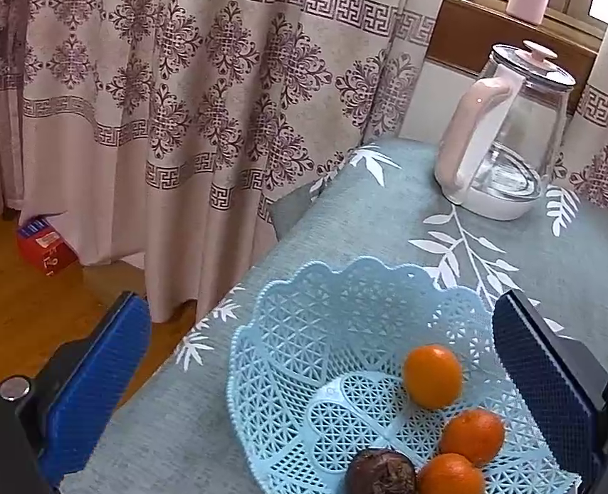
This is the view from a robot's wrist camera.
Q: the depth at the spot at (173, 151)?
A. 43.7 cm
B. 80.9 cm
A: B
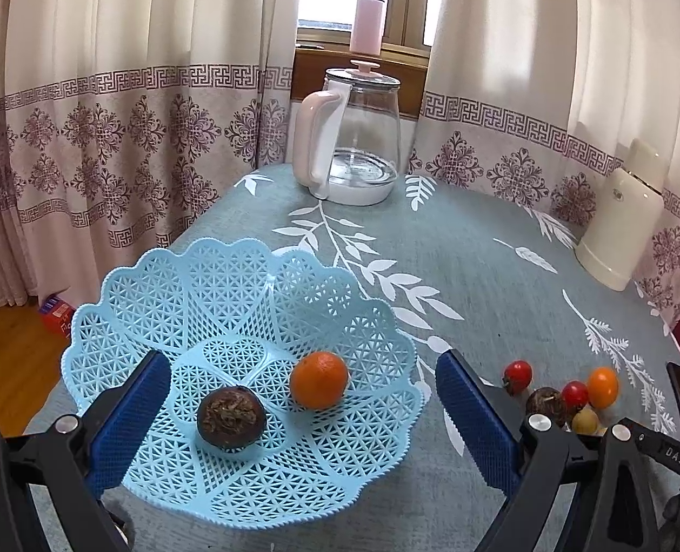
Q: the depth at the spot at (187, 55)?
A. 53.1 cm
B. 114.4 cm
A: A
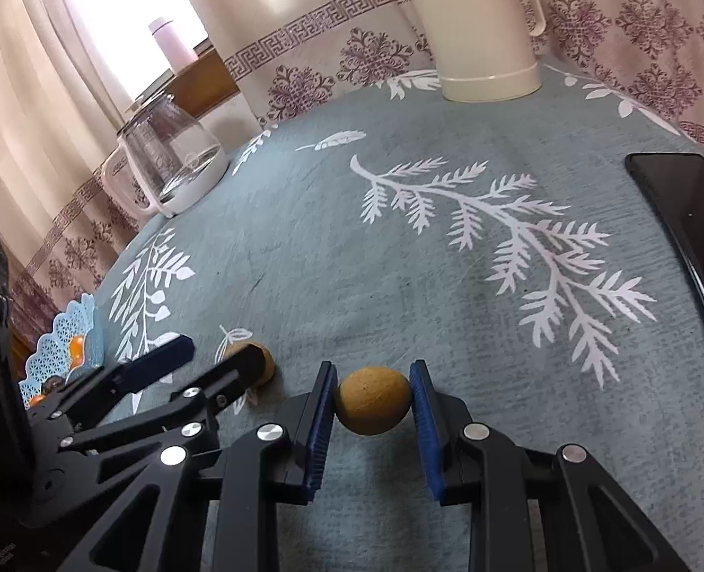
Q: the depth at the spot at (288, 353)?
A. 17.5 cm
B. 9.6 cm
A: A
